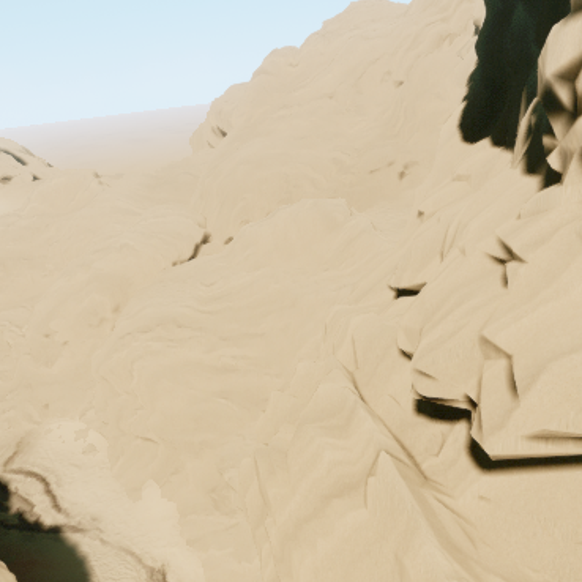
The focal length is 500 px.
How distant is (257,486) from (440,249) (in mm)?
6566

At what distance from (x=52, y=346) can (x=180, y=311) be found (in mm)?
14686

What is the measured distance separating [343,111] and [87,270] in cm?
2359

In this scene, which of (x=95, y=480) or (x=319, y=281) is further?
(x=95, y=480)

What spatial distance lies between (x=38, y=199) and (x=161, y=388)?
29426 millimetres

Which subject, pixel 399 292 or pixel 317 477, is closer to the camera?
pixel 317 477

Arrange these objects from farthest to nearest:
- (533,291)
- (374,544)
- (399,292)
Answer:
(399,292)
(374,544)
(533,291)

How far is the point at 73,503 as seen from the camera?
3087 centimetres

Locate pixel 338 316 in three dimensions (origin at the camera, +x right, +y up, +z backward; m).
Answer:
(1.15, -0.58, -13.54)

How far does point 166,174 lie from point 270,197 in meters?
16.6

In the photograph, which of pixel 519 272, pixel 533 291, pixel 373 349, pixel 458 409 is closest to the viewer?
pixel 533 291

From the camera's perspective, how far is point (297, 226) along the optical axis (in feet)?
101

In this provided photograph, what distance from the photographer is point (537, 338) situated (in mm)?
6586

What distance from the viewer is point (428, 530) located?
281 inches

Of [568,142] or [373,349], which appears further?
[373,349]

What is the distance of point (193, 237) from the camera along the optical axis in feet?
121

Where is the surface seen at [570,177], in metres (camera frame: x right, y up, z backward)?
(3.89, 1.66, -7.50)

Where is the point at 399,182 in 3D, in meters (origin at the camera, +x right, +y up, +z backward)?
(7.75, 8.14, -37.34)

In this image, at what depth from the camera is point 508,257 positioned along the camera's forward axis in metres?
8.28

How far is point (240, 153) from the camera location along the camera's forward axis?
38592mm

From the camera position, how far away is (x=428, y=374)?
814 cm

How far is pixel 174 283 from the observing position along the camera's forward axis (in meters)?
33.1

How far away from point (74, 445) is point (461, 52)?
109 feet
